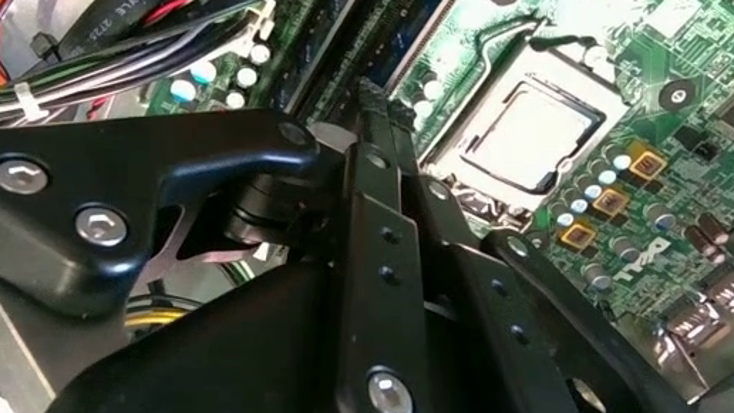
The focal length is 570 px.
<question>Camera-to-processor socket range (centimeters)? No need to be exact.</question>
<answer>I'd say 19 cm.</answer>
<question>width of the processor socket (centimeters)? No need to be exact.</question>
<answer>Best guess: 5 cm.</answer>
